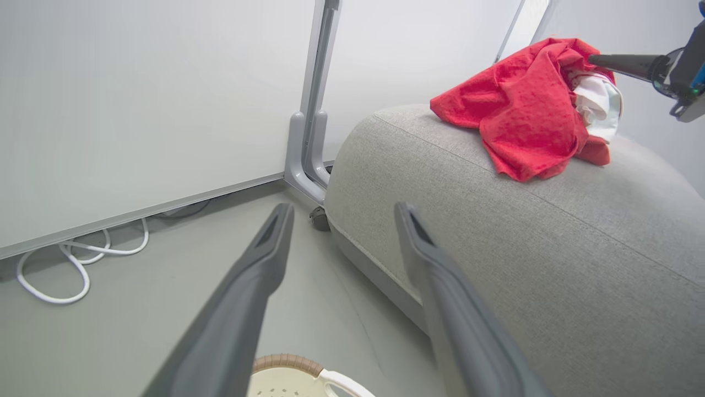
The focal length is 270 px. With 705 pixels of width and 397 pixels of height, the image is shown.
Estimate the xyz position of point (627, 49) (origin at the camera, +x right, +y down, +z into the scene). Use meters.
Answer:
(1.021, -0.529, 0.938)

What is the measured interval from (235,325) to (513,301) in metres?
0.34

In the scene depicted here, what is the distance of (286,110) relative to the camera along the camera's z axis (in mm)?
617

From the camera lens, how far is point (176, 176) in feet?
1.65

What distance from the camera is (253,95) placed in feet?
1.77

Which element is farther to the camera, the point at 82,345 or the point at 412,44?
the point at 412,44

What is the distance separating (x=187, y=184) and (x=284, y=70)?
0.31m

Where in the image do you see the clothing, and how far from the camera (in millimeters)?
(523, 111), 311 millimeters

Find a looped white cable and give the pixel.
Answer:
(55, 287)

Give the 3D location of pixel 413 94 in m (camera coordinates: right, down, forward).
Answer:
(0.220, -0.352, 0.964)

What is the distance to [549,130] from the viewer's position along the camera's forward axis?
30.4 cm

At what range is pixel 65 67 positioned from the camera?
0.32 metres

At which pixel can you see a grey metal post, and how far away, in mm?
[311,127], 704 mm

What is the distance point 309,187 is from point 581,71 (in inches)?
22.28

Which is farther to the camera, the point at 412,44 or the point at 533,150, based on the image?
the point at 412,44

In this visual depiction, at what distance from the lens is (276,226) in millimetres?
92

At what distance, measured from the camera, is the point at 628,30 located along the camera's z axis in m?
0.93

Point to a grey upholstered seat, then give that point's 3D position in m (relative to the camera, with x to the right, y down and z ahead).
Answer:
(551, 248), at (0.207, 0.060, 0.275)

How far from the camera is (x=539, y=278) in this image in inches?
11.10

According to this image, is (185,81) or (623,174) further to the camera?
(185,81)

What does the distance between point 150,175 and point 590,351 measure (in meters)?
0.66
